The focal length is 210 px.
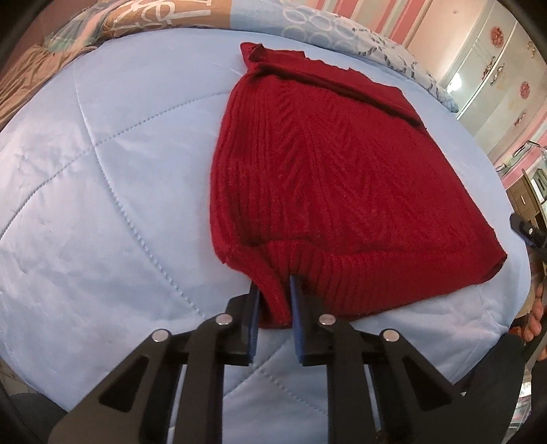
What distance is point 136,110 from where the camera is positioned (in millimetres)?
183

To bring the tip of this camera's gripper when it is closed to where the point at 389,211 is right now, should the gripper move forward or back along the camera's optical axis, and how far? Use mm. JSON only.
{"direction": "forward", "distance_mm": 45}

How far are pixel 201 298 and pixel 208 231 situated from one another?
4.6cm

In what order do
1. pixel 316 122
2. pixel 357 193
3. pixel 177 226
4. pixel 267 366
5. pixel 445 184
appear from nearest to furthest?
pixel 267 366 < pixel 177 226 < pixel 357 193 < pixel 316 122 < pixel 445 184

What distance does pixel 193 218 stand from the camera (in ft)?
0.467

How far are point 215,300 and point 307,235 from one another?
0.242 feet

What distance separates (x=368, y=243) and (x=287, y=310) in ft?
0.274

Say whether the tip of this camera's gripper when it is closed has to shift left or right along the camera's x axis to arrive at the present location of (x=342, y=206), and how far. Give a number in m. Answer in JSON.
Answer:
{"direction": "right", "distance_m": 0.055}

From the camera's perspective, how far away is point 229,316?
0.080 meters

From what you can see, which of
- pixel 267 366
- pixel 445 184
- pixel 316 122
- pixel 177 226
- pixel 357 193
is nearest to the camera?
pixel 267 366

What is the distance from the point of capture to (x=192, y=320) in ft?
0.373

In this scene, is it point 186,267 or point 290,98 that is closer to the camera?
point 186,267

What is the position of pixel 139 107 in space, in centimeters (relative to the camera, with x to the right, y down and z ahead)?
(-16.2, -14.1, 18.7)

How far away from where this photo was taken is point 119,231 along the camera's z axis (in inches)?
4.82

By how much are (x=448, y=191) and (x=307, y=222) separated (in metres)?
0.270

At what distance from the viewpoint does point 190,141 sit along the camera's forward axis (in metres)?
0.175

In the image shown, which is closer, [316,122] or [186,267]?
[186,267]

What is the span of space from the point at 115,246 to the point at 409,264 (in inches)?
9.13

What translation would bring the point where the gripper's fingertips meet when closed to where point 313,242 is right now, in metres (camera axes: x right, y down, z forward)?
(0.027, -0.022, 0.008)

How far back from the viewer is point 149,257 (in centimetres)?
12.2

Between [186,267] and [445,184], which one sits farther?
[445,184]

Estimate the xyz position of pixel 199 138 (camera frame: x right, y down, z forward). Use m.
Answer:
(-0.070, -0.081, 0.179)

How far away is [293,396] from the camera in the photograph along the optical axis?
0.350 feet

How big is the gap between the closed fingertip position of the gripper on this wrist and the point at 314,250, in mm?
32

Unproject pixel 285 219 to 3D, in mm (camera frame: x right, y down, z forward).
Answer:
(8, -3, 141)

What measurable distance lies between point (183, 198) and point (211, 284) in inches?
2.65

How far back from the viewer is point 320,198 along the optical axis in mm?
161
